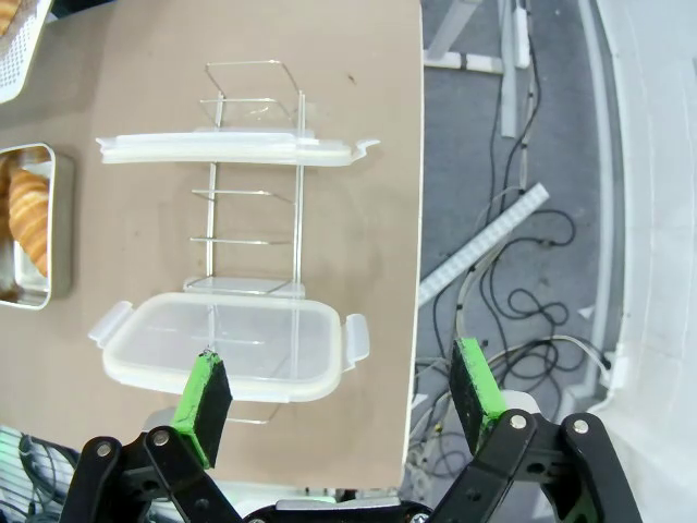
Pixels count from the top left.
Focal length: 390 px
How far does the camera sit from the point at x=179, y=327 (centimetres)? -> Close to 31.3 centimetres.
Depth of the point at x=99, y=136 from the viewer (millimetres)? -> Roughly 376 millimetres.
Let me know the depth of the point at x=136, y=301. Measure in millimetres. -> Around 396 millimetres.
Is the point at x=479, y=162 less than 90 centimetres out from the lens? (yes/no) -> no
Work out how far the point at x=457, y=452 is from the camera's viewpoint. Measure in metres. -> Looks like 1.375 metres.
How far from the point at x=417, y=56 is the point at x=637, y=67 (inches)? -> Close to 49.7 inches.
